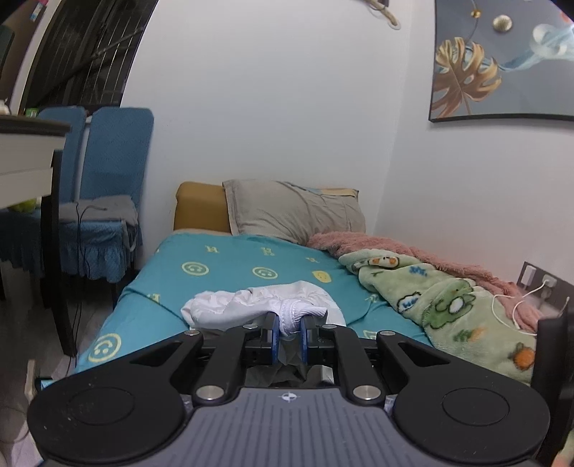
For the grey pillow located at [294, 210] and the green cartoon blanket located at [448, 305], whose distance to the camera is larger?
The grey pillow
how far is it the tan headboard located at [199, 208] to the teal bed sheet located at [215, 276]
0.568 metres
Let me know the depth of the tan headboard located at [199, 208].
1.140 metres
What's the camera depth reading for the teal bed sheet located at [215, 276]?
0.679 metres
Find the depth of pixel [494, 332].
0.393 metres
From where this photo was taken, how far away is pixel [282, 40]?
1.112 metres
